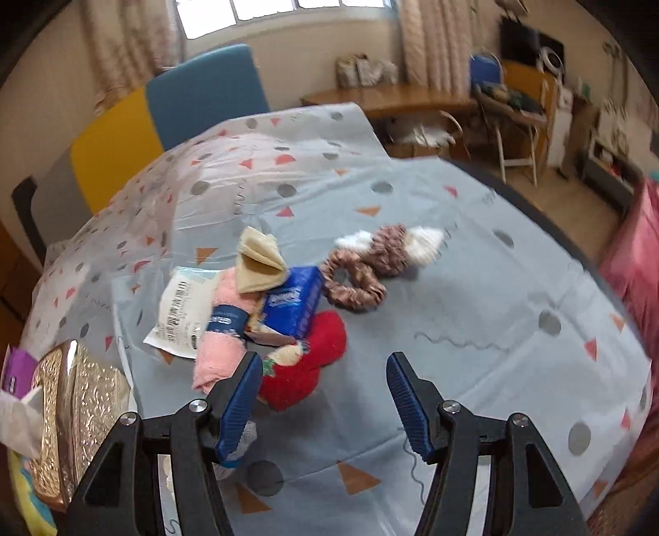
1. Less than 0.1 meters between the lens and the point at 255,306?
No.
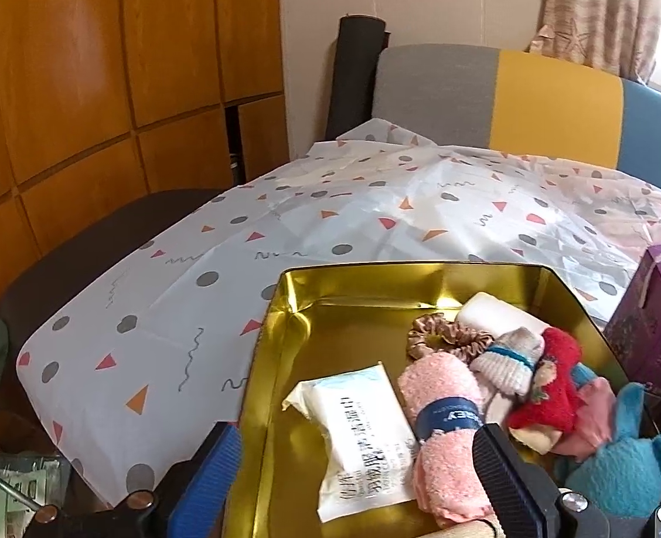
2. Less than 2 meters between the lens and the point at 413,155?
Yes.
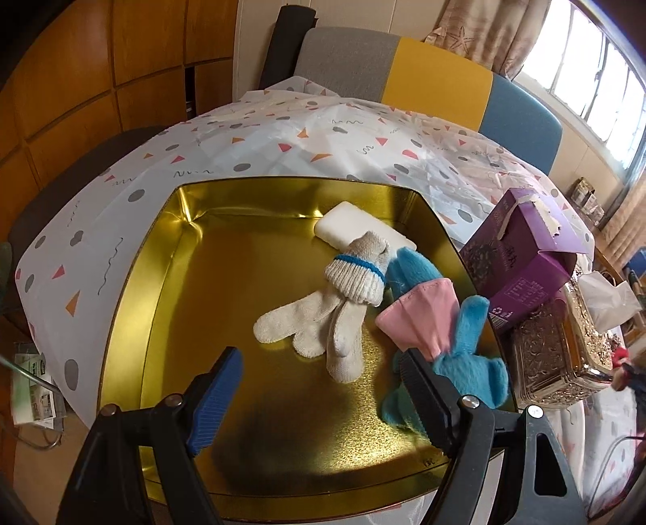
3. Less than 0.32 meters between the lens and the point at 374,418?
Yes.
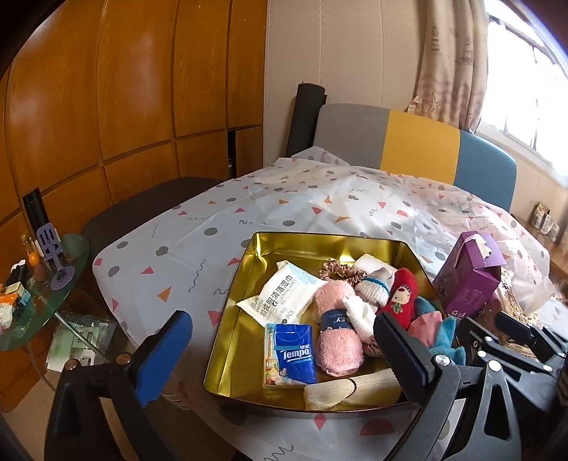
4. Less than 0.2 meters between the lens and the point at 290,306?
No.
